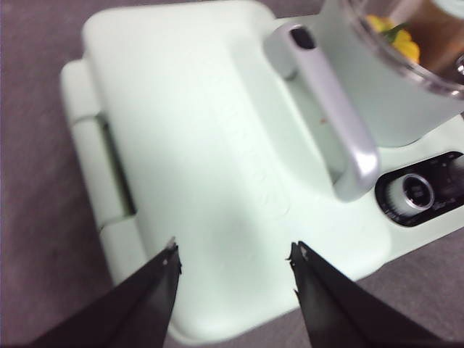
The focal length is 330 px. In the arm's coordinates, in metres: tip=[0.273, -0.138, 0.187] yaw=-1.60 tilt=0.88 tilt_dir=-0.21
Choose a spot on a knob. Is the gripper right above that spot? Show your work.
Knob: pixel (409, 193)
Spot straight below the gripper: (210, 278)
Offset right in the image ≈ 0.165 m
Offset up in the image ≈ 0.077 m
Image right, in the arm's axes = (cos(yaw), sin(yaw)) = (cos(-1.60), sin(-1.60)) = (-0.029, -1.000)
Image up, in the arm's axes = (-sin(yaw), cos(yaw)) = (1.000, -0.029)
Move = offset right · image right + offset up · image up = 0.165 · (-0.029, -1.000) + 0.077 · (1.000, -0.029) = (0.072, -0.167) m
Target = tip + move = (0.273, -0.138) + (0.072, -0.167) = (0.345, -0.305) m
Distance to move = √(0.072² + (-0.167)²) = 0.182 m
Lined up (within 0.02 m)? 0.182 ≥ 0.02, so no
